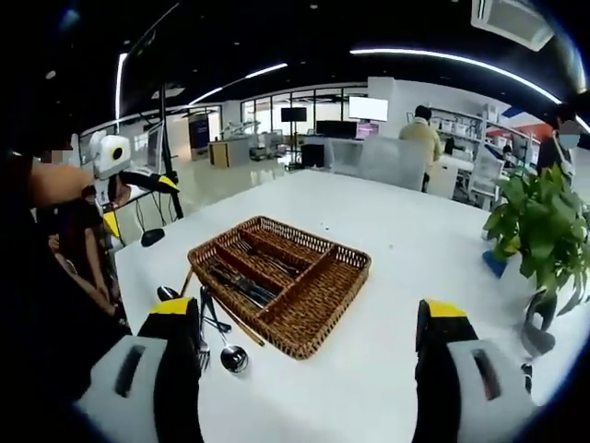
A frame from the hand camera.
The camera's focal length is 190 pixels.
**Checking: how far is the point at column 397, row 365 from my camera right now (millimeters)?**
215

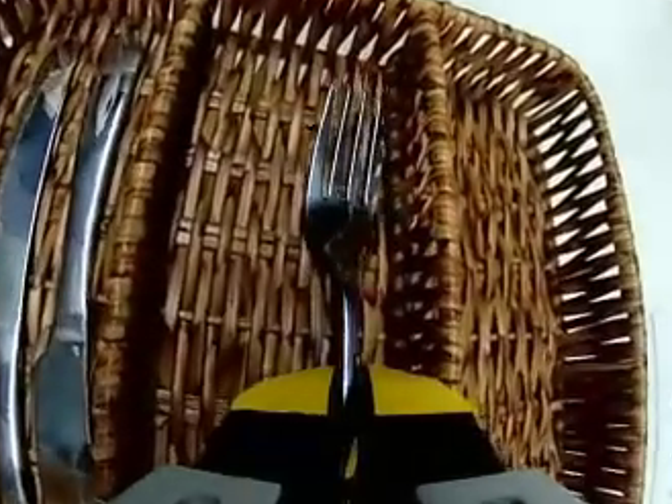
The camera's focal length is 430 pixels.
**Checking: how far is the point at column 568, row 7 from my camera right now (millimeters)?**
261

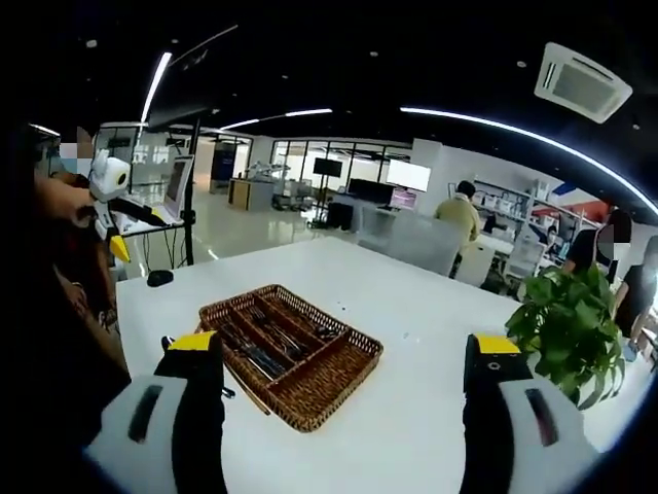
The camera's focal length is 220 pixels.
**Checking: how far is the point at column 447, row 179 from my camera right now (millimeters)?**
4692

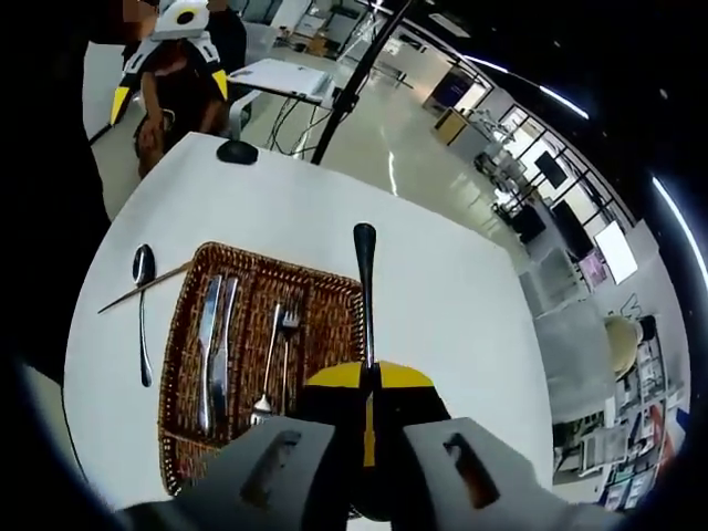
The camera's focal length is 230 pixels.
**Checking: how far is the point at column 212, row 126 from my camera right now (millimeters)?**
634

